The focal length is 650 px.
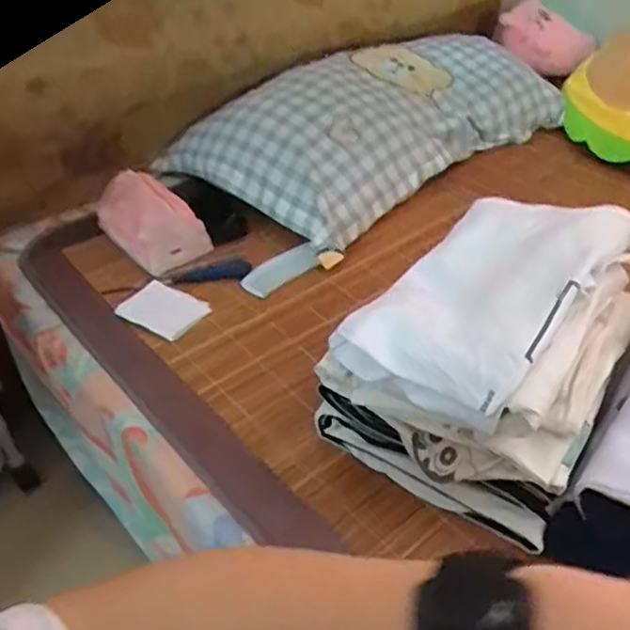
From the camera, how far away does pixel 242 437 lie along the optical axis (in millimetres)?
636

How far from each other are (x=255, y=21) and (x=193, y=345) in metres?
0.537

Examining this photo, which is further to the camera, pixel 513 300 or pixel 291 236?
pixel 291 236

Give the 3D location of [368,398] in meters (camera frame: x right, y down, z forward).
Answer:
(0.046, 0.072, 0.564)

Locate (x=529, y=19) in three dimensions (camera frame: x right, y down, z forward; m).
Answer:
(0.427, -0.587, 1.295)

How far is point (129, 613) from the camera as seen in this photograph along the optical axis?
256 millimetres

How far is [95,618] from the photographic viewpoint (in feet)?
0.857

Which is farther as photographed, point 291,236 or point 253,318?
point 291,236

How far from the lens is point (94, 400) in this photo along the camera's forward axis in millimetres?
685

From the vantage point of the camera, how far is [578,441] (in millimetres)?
523

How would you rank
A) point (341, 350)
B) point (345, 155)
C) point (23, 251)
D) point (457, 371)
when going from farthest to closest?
1. point (345, 155)
2. point (23, 251)
3. point (341, 350)
4. point (457, 371)

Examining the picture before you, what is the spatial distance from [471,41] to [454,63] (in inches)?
4.61

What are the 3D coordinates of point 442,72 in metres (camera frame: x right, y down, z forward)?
(0.222, -0.421, 1.135)

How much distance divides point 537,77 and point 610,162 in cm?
23.0

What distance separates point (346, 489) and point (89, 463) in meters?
0.352

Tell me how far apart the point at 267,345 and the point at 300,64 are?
0.584 m

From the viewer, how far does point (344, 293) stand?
826 millimetres

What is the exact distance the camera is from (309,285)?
82.6cm

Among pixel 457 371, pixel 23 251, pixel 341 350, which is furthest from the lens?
pixel 23 251

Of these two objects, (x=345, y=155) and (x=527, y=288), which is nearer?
(x=527, y=288)

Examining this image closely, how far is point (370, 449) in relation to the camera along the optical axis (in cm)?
60.3

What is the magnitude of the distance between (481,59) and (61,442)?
3.115 feet

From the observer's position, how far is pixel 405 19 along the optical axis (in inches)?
45.48
